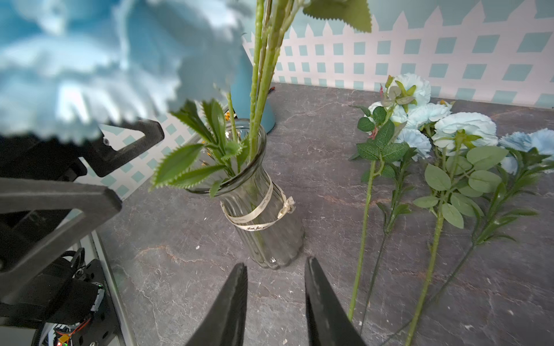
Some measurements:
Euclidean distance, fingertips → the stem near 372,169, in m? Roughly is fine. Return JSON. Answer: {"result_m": 0.30}
